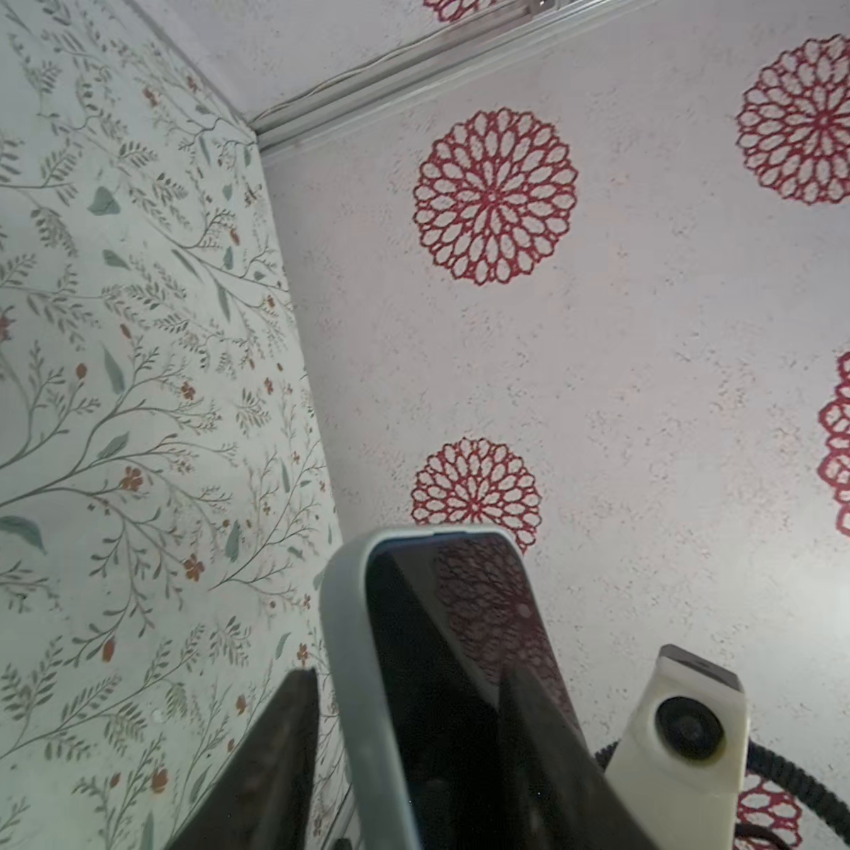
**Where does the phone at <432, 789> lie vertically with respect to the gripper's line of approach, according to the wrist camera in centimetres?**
0.8 cm down.

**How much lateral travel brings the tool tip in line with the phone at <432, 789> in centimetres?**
0.5 cm right.

